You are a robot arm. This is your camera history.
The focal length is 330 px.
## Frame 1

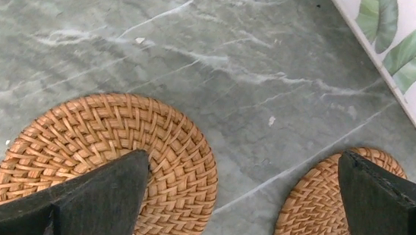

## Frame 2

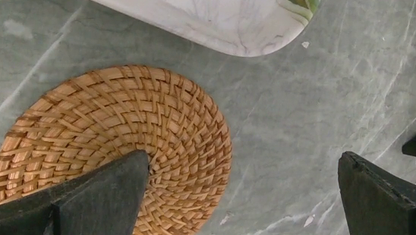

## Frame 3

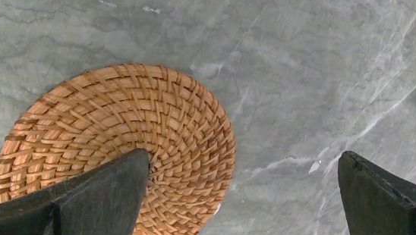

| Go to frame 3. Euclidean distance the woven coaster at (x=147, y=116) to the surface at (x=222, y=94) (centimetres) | 4.1 |
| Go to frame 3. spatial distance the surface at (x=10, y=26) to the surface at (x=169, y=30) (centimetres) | 5.8 |
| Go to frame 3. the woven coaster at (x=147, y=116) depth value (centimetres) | 15.3 |
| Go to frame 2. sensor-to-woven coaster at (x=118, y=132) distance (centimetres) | 15.3 |
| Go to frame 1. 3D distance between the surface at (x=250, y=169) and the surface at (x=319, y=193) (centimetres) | 4.9 |
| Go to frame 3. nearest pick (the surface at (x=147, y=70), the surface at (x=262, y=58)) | surface at (x=147, y=70) |
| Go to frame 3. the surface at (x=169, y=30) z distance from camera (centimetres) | 15.1 |
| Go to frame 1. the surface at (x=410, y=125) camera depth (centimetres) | 20.6 |
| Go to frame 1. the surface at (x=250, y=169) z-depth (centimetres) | 18.3 |
